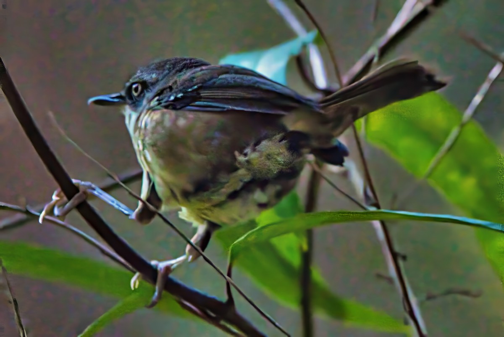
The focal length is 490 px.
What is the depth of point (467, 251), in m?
0.167
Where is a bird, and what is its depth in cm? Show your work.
Position in the image: (238, 135)
Opposite edges: (48, 211), (444, 84)
Apparent size = √((444 − 48)² + (211 − 84)²) = 416 px
True size ≈ 12.3 cm
Depth = focal length × true size ÷ apparent size = 490 × 12.3 ÷ 416 = 14.5 cm
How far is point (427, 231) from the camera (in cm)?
17.4
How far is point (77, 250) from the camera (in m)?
0.159
